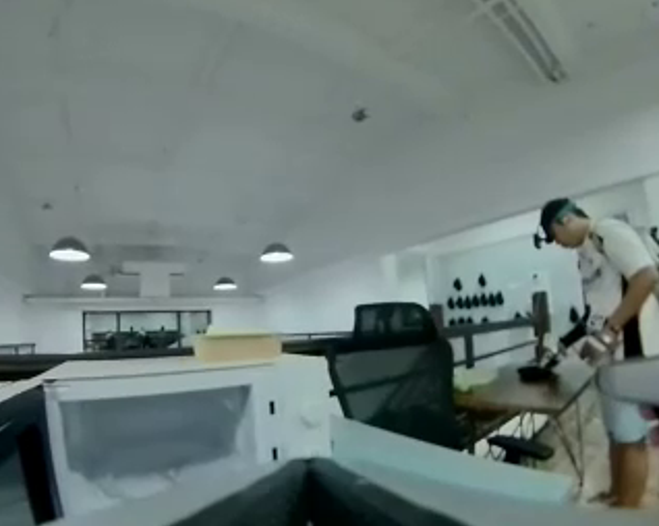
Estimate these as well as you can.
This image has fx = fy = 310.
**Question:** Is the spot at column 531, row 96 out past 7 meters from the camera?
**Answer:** no

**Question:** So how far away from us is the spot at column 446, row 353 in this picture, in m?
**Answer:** 1.25

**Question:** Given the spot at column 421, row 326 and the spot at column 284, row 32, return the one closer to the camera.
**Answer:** spot at column 421, row 326

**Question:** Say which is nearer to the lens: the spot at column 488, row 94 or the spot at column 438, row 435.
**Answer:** spot at column 438, row 435

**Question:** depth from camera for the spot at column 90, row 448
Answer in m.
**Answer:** 0.48

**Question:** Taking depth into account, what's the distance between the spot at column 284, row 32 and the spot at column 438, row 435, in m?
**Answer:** 3.16

